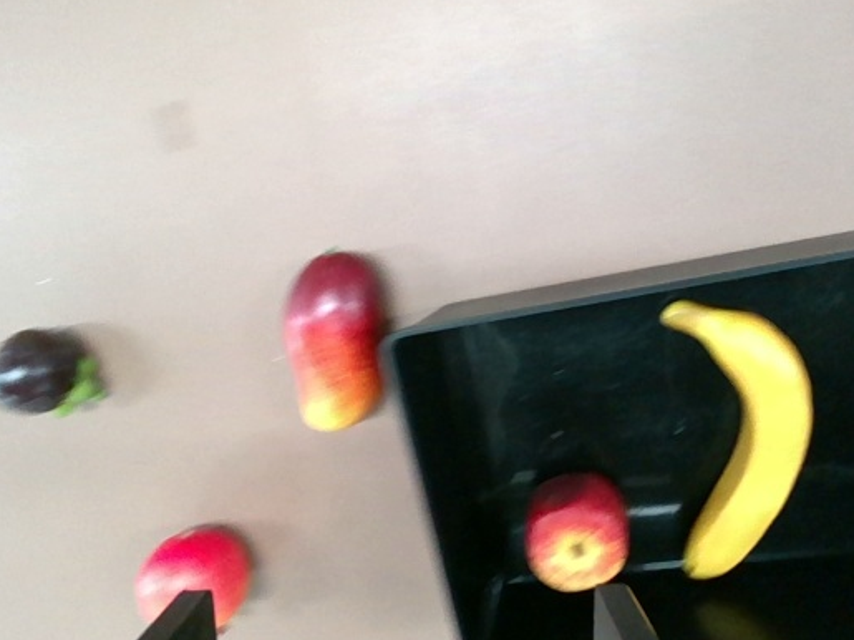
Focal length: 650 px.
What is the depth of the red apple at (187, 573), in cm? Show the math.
Actual size ≈ 7.9 cm
Edges: (140, 569), (249, 579)
Size in the image = √((249 - 140)² + (579 - 569)²) = 109 px
Distance from the camera = focal length × actual size / size in the image = 650 × 7.9 / 109 = 47.1 cm
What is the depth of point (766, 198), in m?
0.387
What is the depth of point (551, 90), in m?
0.387
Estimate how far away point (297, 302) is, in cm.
40.3
